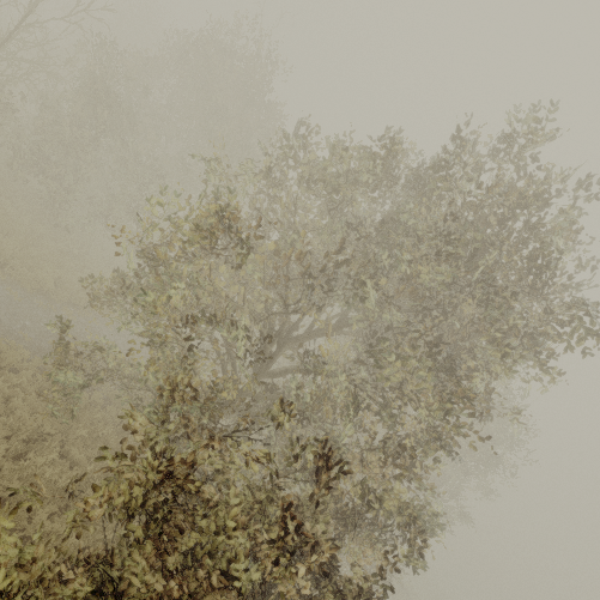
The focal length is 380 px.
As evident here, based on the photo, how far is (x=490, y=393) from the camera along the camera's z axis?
267 inches

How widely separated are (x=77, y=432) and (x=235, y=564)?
28.1ft

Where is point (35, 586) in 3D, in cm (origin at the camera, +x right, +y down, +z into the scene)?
(-243, 262, 318)

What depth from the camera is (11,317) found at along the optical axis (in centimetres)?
1161

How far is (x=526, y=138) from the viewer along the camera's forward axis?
6.23 metres

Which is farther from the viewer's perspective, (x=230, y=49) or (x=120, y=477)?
(x=230, y=49)

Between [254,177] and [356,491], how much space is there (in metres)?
6.69

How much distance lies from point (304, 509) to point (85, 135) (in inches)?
760

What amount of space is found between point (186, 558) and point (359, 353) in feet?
25.1

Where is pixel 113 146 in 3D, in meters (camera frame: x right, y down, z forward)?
(-9.97, -8.05, 20.70)

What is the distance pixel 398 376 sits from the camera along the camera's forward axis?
587cm

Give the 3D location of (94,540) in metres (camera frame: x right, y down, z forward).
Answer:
(-4.77, 5.57, 8.19)

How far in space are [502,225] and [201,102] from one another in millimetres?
16869

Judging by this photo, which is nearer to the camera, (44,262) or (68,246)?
(44,262)

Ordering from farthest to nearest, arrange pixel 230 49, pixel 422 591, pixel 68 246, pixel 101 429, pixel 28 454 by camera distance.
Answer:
pixel 422 591 > pixel 230 49 > pixel 68 246 > pixel 101 429 > pixel 28 454

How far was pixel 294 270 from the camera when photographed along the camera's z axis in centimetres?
1045

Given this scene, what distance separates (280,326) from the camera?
9409mm

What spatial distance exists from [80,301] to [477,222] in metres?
15.3

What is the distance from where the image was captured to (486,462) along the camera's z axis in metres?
17.9

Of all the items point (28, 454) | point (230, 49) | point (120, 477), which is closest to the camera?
point (120, 477)

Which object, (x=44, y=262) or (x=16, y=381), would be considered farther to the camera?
(x=44, y=262)

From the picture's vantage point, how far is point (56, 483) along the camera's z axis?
27.0 ft

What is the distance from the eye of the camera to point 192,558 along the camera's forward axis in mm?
4216
